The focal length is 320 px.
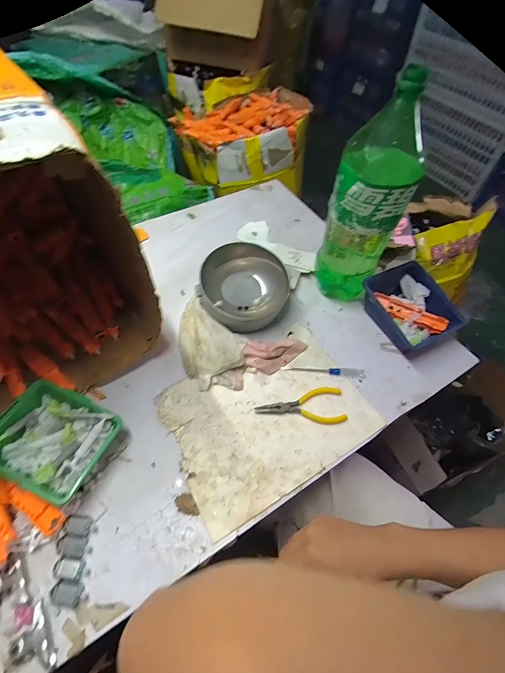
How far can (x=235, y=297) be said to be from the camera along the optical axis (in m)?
0.54

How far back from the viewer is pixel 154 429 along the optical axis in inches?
17.17

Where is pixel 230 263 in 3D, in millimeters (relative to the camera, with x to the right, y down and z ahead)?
(-35, -117, 517)

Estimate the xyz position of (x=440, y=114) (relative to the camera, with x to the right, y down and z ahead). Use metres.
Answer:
(0.809, -0.959, 1.383)

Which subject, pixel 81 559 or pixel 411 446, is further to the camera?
pixel 411 446

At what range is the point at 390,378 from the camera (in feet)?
1.63

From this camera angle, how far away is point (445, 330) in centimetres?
50.5

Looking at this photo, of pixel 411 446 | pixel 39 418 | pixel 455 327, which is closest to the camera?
pixel 39 418

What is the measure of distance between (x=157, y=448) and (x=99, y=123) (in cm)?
86.6

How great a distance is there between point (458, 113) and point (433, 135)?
26.1cm

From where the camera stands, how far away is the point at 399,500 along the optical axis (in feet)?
1.65

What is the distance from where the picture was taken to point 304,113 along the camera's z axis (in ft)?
2.68

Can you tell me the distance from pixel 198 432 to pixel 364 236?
0.36 meters

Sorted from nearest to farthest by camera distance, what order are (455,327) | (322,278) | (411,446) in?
(455,327) < (322,278) < (411,446)

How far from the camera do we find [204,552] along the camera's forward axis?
362mm

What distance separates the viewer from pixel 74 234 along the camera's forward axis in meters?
0.55

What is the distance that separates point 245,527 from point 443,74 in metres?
1.68

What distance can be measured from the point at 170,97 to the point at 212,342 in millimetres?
889

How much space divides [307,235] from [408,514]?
53.5 centimetres

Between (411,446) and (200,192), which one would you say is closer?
(200,192)

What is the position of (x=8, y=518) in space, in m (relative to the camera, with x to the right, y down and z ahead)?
(-0.267, 0.199, 0.352)

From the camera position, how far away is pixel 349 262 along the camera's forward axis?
50.4 centimetres

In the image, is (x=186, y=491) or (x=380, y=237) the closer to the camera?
(x=186, y=491)
